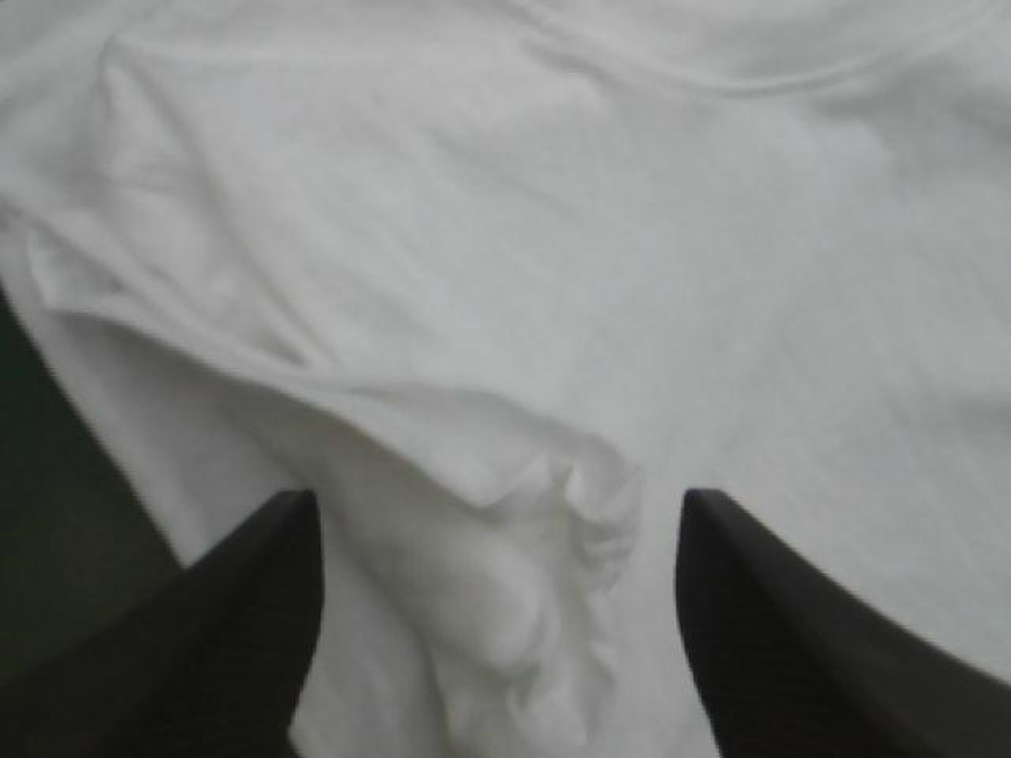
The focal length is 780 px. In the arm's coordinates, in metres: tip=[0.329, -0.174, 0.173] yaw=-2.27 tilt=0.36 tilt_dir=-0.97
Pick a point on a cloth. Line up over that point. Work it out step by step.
Cloth: pixel (539, 261)
Going straight down, the gripper lands at: (471, 454)
Error right in the picture ≈ 0.020 m
Error up in the picture ≈ 0.051 m
Picture right, in the arm's axes = (cos(yaw), sin(yaw)) = (cos(-2.27), sin(-2.27)) = (-0.644, -0.765)
Picture up, in the arm's axes = (-sin(yaw), cos(yaw)) = (0.765, -0.644)
Move = error right * picture right + error up * picture up = 0.020 * (-0.644, -0.765) + 0.051 * (0.765, -0.644) = (0.026, -0.048) m
Target = tip + move = (0.329, -0.174) + (0.026, -0.048) = (0.355, -0.222) m
Distance to move = sqrt(0.026^2 + (-0.048)^2) = 0.055 m
Lined up before moving (within 0.02 m)? 0.055 >= 0.02, so no
